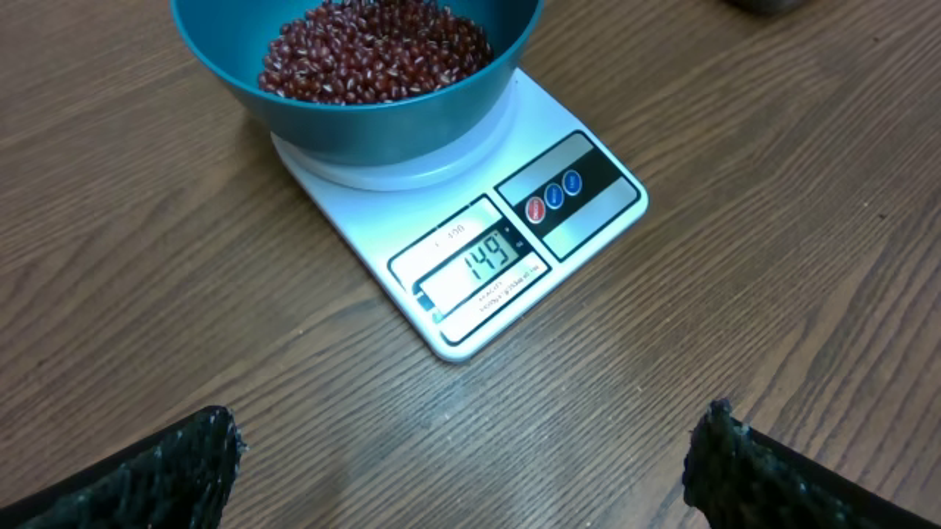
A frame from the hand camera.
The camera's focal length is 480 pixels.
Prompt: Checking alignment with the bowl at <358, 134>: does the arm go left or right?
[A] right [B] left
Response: [B]

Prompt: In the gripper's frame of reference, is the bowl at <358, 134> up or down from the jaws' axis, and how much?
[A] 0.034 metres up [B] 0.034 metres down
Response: [A]

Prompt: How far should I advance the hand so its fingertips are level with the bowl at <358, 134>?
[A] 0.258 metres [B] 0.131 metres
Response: [B]

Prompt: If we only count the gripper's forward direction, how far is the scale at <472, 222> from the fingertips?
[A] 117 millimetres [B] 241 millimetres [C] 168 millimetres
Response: [C]

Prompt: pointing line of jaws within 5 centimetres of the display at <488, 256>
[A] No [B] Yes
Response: [B]

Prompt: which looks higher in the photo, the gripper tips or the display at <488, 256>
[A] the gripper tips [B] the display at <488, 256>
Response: [B]

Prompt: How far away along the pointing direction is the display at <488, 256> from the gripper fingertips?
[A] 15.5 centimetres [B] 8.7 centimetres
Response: [A]

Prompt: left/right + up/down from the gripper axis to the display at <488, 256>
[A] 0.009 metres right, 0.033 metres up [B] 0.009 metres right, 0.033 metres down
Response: [B]

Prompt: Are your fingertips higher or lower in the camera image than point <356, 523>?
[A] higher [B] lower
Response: [A]

